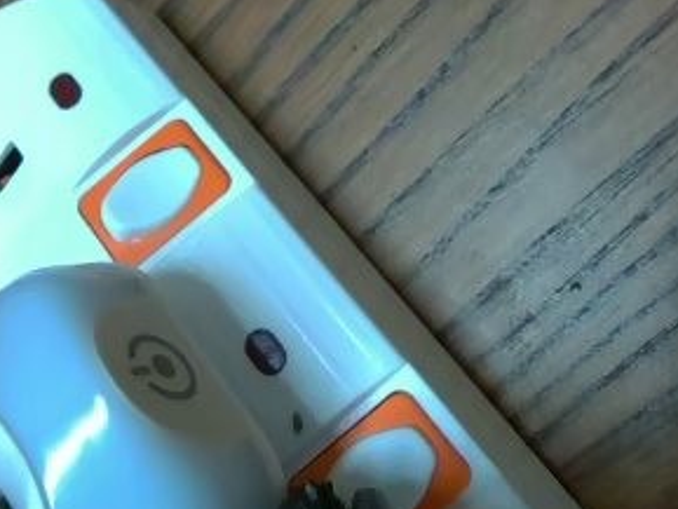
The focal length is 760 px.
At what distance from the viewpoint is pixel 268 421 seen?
0.10m

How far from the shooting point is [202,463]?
0.08 meters

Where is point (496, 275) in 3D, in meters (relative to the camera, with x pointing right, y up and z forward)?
(0.025, -0.003, 0.119)

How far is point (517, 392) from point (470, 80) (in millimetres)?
49

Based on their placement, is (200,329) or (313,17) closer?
(200,329)

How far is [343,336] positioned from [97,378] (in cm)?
3.7

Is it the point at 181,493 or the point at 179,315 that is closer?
the point at 181,493

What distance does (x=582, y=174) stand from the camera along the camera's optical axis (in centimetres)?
11.3

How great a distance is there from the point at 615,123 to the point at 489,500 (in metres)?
0.06

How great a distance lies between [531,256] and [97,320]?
6.4 cm

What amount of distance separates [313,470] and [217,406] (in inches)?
0.85

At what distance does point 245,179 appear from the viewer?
115 millimetres

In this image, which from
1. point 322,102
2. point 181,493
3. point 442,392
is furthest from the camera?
point 322,102

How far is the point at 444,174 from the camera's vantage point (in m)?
0.12

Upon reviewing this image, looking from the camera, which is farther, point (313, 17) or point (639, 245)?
point (313, 17)

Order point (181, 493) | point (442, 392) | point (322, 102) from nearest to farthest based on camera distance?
point (181, 493) < point (442, 392) < point (322, 102)

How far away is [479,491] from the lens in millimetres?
100

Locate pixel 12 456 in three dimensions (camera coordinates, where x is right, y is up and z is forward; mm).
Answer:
(-34, -21, 79)

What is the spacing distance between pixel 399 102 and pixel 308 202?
0.073 ft

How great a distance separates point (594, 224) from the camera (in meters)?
0.11

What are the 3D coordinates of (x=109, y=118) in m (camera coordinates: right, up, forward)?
(-0.037, 0.022, 0.121)

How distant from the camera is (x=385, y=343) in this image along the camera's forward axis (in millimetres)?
106

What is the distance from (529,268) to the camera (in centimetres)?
11.6
